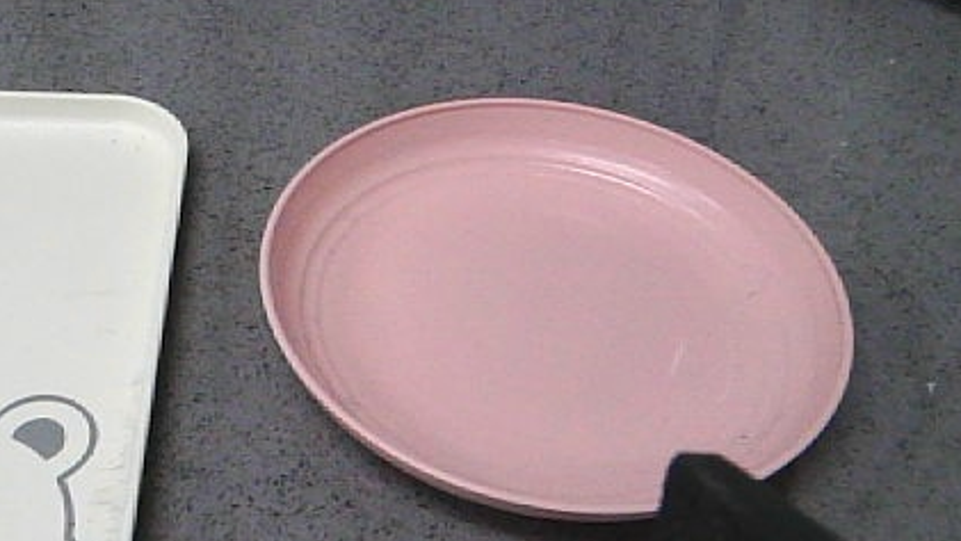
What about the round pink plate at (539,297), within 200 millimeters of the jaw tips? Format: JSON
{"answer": false}

